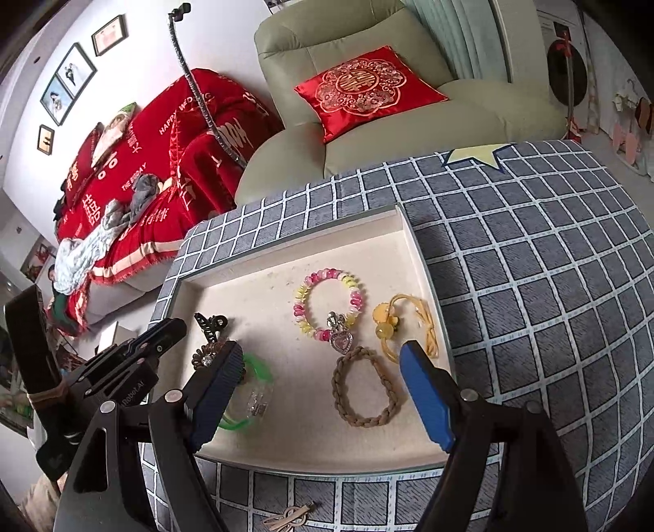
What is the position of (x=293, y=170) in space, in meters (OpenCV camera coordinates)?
(-0.066, -0.269, 0.575)

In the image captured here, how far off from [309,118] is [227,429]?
1048 mm

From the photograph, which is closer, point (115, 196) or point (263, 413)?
point (263, 413)

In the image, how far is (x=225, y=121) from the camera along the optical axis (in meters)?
0.880

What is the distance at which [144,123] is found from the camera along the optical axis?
1.040 m

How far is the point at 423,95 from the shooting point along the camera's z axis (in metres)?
0.563

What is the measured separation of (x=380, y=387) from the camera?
0.170m

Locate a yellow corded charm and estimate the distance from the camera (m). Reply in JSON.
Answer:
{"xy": [384, 321], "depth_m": 0.189}

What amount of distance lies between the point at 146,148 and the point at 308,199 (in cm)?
150.4

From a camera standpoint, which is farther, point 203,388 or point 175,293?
point 175,293

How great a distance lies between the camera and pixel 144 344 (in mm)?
160

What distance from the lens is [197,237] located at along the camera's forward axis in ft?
1.357

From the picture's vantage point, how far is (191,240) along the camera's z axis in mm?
417

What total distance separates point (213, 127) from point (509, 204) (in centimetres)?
80.9

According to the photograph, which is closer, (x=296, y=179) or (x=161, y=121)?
(x=296, y=179)

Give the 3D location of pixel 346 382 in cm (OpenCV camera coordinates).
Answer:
(2.0, 7.9, 18.1)

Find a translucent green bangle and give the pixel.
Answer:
(256,368)

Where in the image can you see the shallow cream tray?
(213, 443)

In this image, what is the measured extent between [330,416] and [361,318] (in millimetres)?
84

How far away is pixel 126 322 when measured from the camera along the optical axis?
147.6 cm
